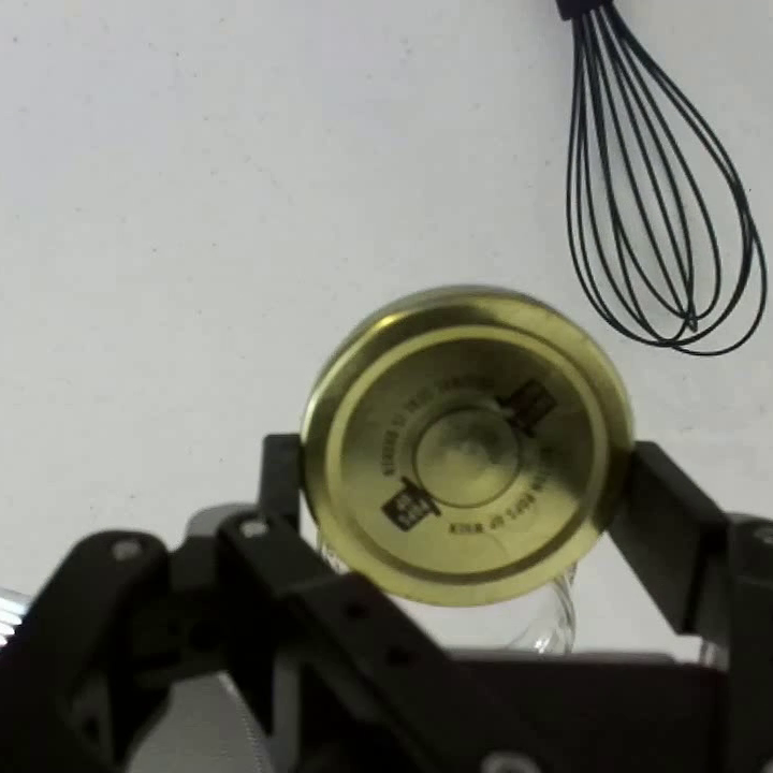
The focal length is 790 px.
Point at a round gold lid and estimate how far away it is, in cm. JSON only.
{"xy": [467, 422], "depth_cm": 15.7}
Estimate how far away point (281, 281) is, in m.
0.36
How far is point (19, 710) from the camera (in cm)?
8.4
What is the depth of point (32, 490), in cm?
40.0
